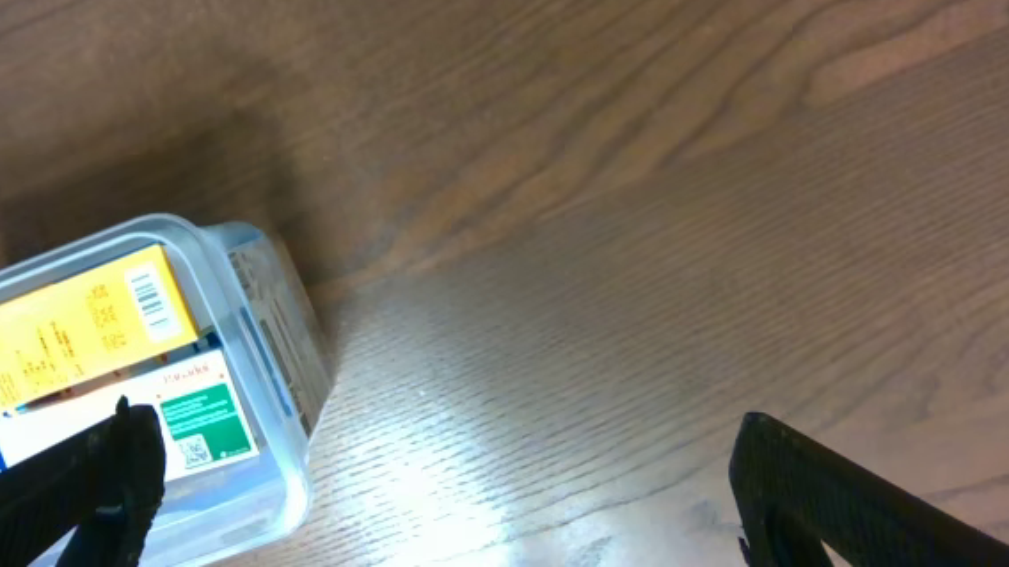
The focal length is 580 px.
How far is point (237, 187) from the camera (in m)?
0.299
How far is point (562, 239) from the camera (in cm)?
30.0
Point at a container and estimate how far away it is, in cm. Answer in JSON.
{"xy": [235, 505], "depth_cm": 25.8}
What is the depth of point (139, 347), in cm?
22.0
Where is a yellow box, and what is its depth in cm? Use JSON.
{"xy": [105, 319], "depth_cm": 21.9}
